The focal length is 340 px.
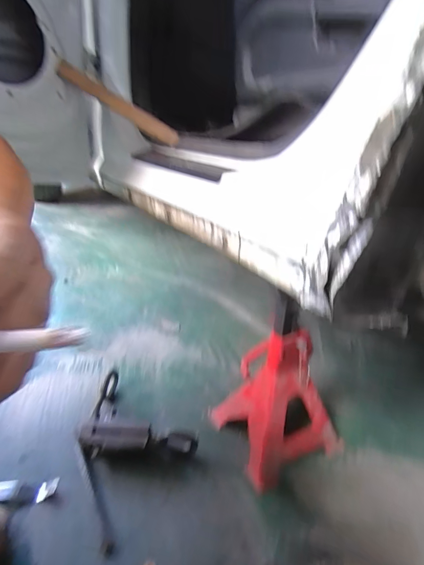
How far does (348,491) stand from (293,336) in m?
0.284

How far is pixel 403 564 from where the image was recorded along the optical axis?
0.468 m

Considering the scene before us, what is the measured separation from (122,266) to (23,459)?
86.9cm

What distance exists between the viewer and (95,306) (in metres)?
1.128

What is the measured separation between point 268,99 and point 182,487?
70.5 cm

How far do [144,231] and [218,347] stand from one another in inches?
44.07

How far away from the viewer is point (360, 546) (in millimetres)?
490

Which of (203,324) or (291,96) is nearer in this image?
(291,96)

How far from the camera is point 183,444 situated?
60.7 centimetres

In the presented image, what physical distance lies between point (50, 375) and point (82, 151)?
2.171 ft

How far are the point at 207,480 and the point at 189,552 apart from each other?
4.26 inches

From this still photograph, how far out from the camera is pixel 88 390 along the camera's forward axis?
0.767 m

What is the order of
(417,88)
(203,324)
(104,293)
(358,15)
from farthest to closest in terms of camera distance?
1. (104,293)
2. (203,324)
3. (358,15)
4. (417,88)

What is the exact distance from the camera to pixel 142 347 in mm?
905

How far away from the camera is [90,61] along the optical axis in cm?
89.3

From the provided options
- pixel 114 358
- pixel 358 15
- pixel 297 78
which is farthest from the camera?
pixel 114 358

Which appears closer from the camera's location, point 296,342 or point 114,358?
point 296,342

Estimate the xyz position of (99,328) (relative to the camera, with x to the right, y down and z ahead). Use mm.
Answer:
(-332, 135, 1005)

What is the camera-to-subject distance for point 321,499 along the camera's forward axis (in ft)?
1.819

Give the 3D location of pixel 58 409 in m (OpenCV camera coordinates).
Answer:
(-0.322, 0.267, 0.714)

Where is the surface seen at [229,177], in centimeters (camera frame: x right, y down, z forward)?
(3.6, -21.3, 69.1)

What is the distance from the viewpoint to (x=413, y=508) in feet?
1.806

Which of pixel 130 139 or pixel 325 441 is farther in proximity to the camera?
pixel 130 139
